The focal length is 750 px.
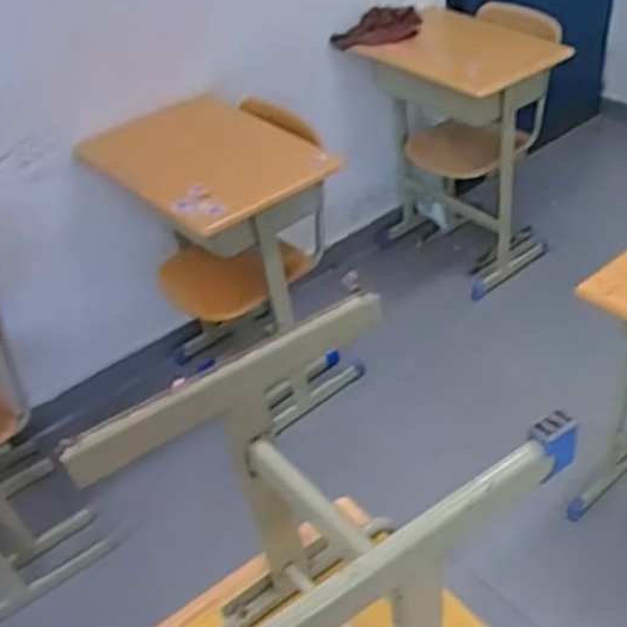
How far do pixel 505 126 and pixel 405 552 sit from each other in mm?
2097

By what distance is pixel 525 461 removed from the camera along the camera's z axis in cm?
58.0

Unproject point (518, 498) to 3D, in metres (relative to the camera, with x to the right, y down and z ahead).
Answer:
(0.544, 0.491, 1.899)

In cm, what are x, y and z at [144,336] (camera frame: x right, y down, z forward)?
(-55.5, 9.3, 267.0)

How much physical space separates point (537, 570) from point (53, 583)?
50.74 inches

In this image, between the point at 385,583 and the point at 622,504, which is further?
the point at 622,504

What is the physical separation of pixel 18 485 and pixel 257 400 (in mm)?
1847

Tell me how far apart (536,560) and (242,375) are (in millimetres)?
1404

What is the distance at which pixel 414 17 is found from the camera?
2662 mm

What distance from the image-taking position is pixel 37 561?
2.117 m

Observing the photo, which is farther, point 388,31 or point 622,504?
point 388,31

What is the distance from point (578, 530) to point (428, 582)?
148.6cm

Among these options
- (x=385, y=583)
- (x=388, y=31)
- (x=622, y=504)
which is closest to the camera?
(x=385, y=583)

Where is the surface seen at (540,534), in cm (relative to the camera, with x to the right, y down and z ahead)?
(59.7, 58.2, 186.9)

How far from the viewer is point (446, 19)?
101.18 inches

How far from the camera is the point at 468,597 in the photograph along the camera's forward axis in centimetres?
177.3

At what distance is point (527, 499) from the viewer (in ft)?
6.244

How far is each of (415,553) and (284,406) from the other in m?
1.808

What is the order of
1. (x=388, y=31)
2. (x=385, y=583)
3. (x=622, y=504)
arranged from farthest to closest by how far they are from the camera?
(x=388, y=31), (x=622, y=504), (x=385, y=583)

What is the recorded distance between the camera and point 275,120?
2.053 metres

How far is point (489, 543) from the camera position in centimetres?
182.7

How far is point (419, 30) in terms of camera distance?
8.400 feet
